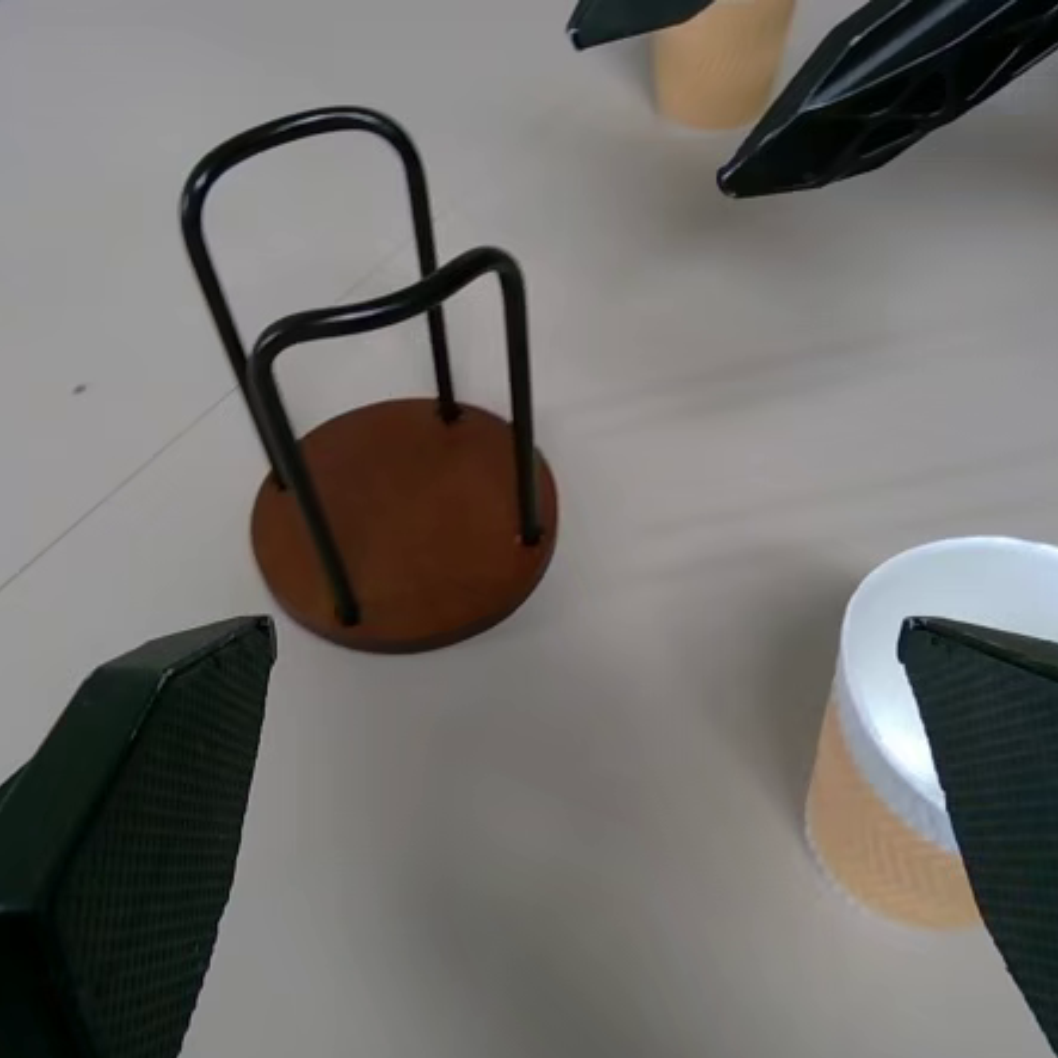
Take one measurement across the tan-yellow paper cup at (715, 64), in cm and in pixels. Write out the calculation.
Physical size ≈ 5.6 cm
Endpoints: (655, 64), (779, 64)
Size in the image = 779 - 655 = 124 px
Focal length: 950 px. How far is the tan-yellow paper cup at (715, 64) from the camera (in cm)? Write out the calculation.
Distance from the camera = focal length × physical size / size in the image = 950 × 5.6 / 124 = 42.9 cm
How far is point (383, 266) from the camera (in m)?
0.40
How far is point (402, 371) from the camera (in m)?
0.36
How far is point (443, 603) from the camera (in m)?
0.30
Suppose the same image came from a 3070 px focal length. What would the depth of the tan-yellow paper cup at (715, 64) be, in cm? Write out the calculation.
Distance from the camera = focal length × physical size / size in the image = 3070 × 5.6 / 124 = 138.6 cm
